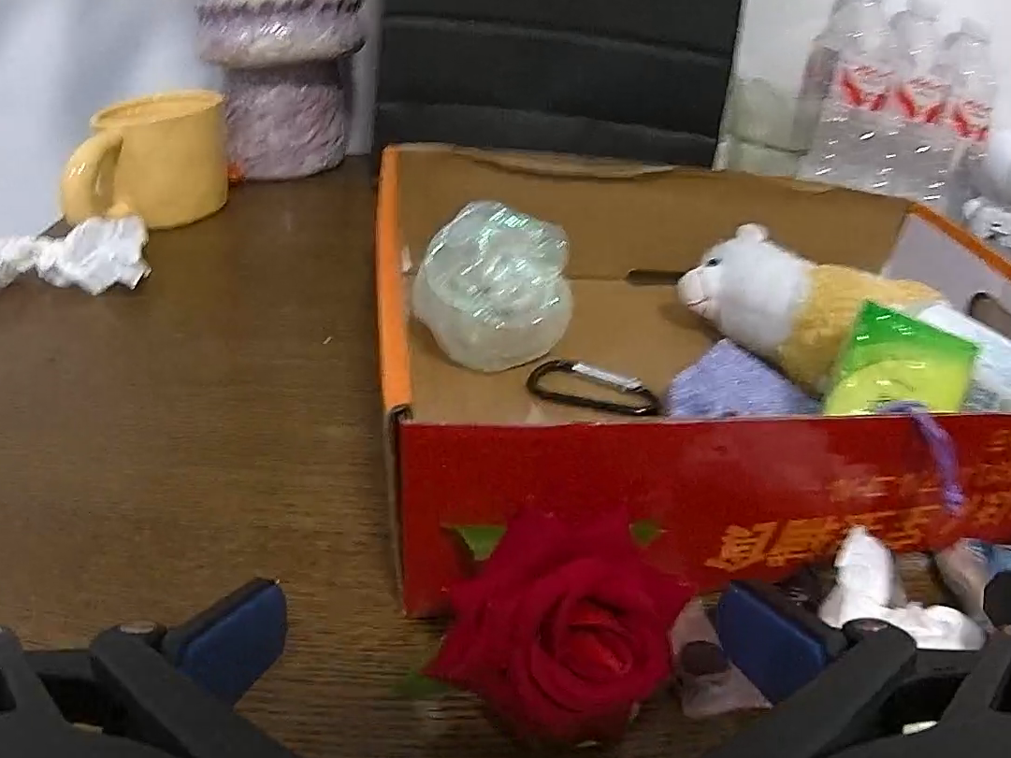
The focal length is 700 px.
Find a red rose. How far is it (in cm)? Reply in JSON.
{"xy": [570, 633], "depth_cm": 14.2}
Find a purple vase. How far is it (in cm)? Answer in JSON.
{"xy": [278, 31], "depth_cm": 41.9}
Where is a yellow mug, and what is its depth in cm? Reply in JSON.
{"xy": [157, 161], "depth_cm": 38.4}
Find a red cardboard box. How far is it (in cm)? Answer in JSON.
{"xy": [788, 496], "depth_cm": 17.9}
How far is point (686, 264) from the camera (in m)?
0.385
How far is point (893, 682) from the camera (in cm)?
7.8
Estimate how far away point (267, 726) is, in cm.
15.7
